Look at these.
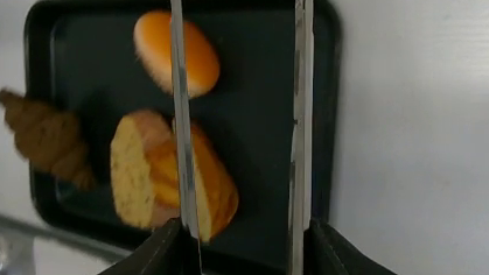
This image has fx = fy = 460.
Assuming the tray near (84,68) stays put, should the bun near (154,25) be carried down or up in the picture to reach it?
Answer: Down
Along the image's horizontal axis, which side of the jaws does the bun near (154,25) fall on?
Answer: Left
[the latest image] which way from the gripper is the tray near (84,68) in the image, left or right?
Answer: Left
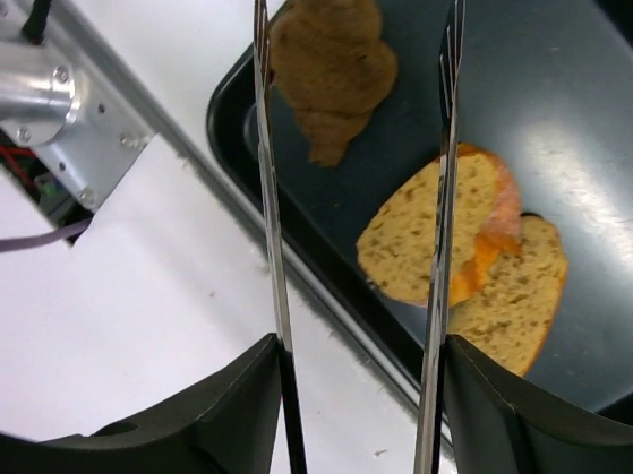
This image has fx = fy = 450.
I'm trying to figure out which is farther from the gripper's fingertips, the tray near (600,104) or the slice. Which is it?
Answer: The tray
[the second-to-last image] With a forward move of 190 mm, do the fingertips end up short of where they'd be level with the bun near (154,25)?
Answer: Yes
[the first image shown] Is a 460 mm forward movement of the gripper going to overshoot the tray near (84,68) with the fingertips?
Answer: Yes
